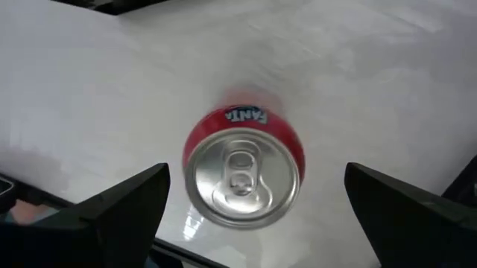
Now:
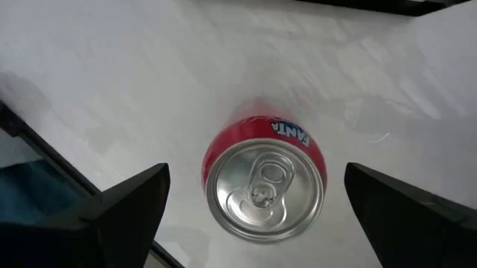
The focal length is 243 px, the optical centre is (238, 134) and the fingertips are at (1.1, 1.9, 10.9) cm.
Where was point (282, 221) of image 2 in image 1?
[269, 201]
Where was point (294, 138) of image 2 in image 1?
[250, 120]
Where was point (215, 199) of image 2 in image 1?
[201, 201]
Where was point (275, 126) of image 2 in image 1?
[228, 115]
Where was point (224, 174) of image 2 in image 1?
[200, 176]
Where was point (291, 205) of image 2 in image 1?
[272, 183]
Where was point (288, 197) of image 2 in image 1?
[266, 177]
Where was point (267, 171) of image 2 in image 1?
[237, 160]
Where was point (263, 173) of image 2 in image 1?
[233, 163]
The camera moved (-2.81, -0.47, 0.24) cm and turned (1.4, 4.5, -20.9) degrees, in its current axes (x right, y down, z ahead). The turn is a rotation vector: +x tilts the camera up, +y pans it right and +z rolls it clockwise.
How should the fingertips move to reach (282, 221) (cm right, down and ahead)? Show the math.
Same point in image 1: (269, 201)
Lens distortion: small
With the camera's turn undone = (269, 201) rotated by (-1.4, -4.5, 20.9) degrees = (223, 210)
Parallax in x = 223 - 282 = -59 px
Pixels from centre = 223 - 238 = -15 px
Depth = (focal length × move right - pixels from centre × move ahead) / parallax = (243 × (-2.81) - (-15) × 0.24) / (-59) = (-682.83 - (-3.6)) / (-59) = -679.23 / (-59) = 11.5 cm
Right of the camera = (x - centre x) × depth / focal length = (282 - 238) × 11.5 / 243 = 2.1 cm
Down from the camera = (y - centre y) × depth / focal length = (221 - 134) × 11.5 / 243 = 4.1 cm
From the fingertips = (right, down, depth) - fingertips = (2.1, 4.1, 11.5) - (1.1, 1.9, 10.9) = (1.0, 2.2, 0.6) cm
Between the fingers? no
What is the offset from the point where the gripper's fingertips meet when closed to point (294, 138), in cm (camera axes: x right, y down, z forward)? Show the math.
Same point in image 1: (250, 120)
Lens distortion: small
With the camera's turn undone = (250, 120) rotated by (-1.4, -4.5, 20.9) degrees = (234, 128)
Parallax in x = 234 - 294 = -60 px
Pixels from centre = 234 - 238 = -4 px
Depth = (focal length × move right - pixels from centre × move ahead) / parallax = (243 × (-2.81) - (-4) × 0.24) / (-60) = (-682.83 - (-0.96)) / (-60) = -681.87 / (-60) = 11.4 cm
Right of the camera = (x - centre x) × depth / focal length = (294 - 238) × 11.4 / 243 = 2.6 cm
Down from the camera = (y - centre y) × depth / focal length = (138 - 134) × 11.4 / 243 = 0.2 cm
From the fingertips = (right, down, depth) - fingertips = (2.6, 0.2, 11.4) - (1.1, 1.9, 10.9) = (1.5, -1.7, 0.5) cm
Between the fingers? maybe
